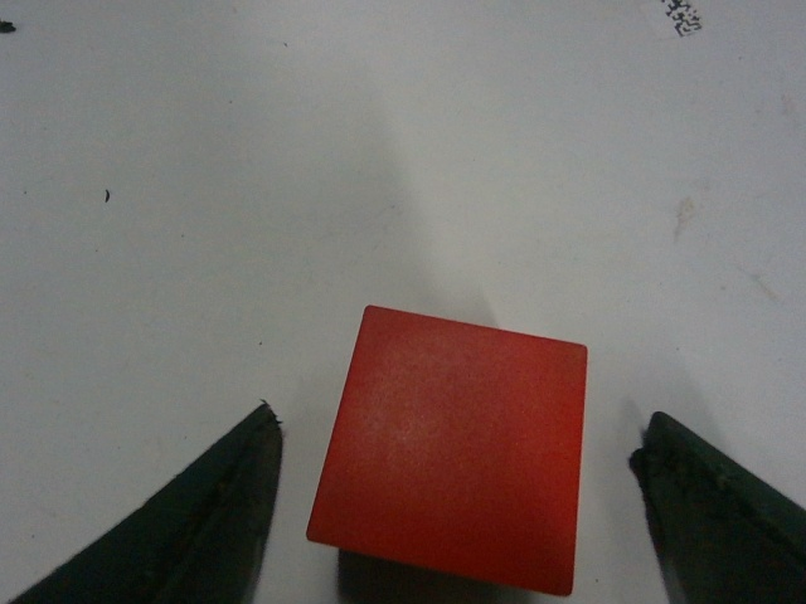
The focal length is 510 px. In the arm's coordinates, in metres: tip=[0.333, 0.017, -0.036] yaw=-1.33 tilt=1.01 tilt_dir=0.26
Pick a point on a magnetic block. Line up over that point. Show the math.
Magnetic block: at (455, 447)
Where the gripper would land: (460, 427)
Offset right in the picture: about -0.002 m
Offset up in the picture: about -0.009 m
Picture right, in the arm's axes = (cos(yaw), sin(yaw)) = (cos(-1.33), sin(-1.33)) = (0.238, -0.971)
Picture up, in the arm's axes = (-sin(yaw), cos(yaw)) = (0.971, 0.238)
Move = offset right * picture right + offset up * picture up = -0.002 * (0.238, -0.971) + (-0.009) * (0.971, 0.238) = (-0.009, 0.000) m
Goal = tip + move = (0.333, 0.017) + (-0.009, 0.000) = (0.324, 0.017) m
Length of the move = sqrt((-0.009)^2 + 0.000^2) = 0.009 m
Already lined up (within 0.02 m)? 0.009 < 0.02, so yes
